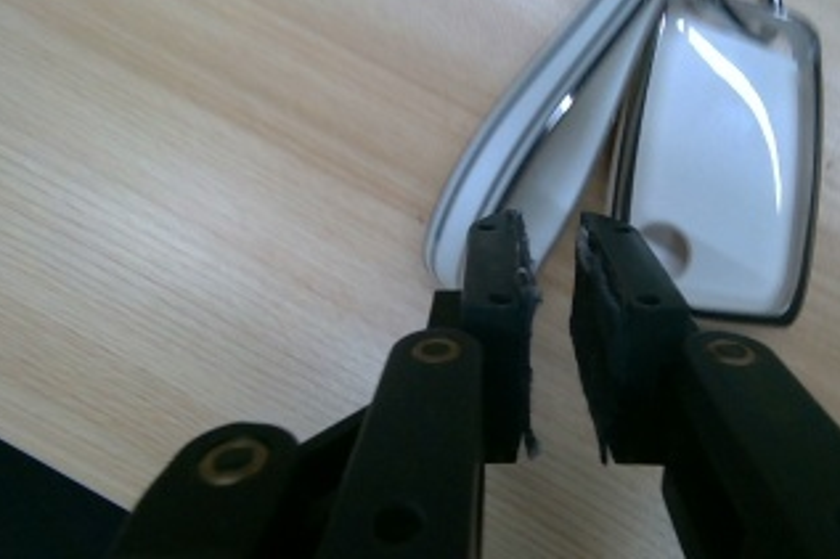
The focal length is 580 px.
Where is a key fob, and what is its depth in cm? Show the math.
Location: (716, 157)
Opposite edges: (701, 312), (735, 2)
Apparent span = √((735 − 701)² + (312 − 2)²) = 312 px
Actual span ≈ 7.0 cm
Distance from the camera = focal length × actual span ÷ apparent span = 580 × 7.0 ÷ 312 = 13.0 cm
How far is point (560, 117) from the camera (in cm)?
12.8
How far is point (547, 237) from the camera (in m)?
0.118
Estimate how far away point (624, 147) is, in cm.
12.9
